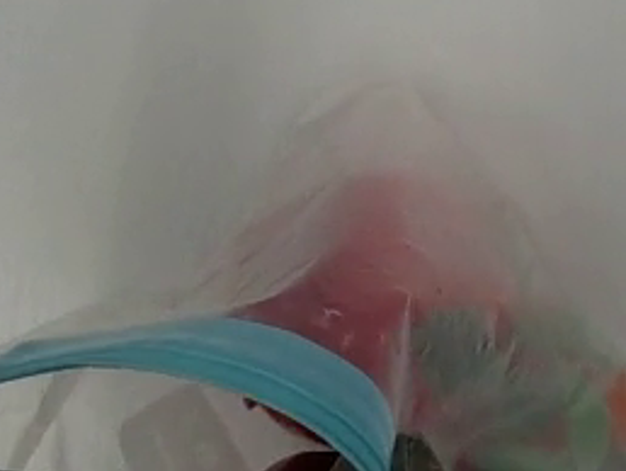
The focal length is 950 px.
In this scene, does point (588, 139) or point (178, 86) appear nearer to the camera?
point (588, 139)

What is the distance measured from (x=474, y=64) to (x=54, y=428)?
18.1cm

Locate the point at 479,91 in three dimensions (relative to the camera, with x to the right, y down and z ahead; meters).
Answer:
(0.053, -0.046, 0.305)

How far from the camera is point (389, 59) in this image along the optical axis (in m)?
0.31

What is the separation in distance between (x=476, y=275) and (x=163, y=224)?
103 millimetres

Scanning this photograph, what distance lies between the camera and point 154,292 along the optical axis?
1.029 ft

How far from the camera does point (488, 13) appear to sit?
0.31 m

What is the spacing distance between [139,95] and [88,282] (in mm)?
63

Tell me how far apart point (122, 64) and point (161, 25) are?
0.059 ft

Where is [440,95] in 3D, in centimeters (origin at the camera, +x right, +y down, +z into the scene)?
(4.1, -4.4, 30.7)

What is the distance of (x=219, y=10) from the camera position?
323 mm

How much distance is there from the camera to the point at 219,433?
307 mm

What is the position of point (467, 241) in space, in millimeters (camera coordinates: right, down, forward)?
(48, 2, 292)

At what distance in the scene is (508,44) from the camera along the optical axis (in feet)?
1.00

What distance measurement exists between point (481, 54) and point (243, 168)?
0.278 feet

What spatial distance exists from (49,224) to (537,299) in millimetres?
160

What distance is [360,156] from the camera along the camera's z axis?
0.31 metres

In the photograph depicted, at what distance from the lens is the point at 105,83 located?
32.6cm

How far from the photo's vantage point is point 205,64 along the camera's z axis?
1.055 feet

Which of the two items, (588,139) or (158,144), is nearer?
(588,139)
